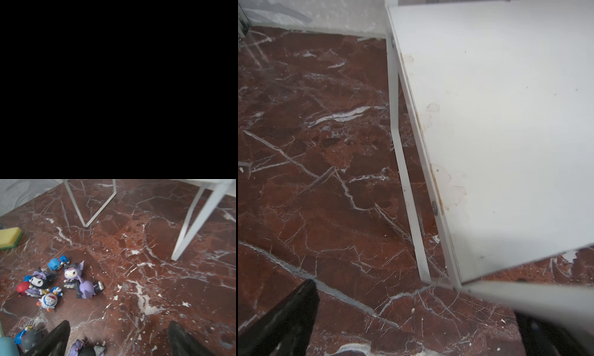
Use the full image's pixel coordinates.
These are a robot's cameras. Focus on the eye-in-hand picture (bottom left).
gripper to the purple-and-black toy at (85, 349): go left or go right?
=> left
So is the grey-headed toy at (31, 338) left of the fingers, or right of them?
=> left
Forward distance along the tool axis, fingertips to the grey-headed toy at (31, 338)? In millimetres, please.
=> 48 mm
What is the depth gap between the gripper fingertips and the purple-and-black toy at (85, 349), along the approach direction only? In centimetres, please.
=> 3.0 cm
